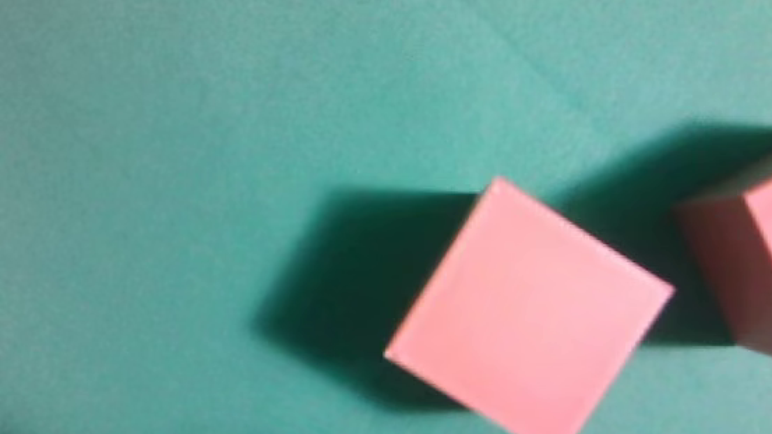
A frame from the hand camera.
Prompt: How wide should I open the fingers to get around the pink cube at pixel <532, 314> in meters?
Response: 0.030

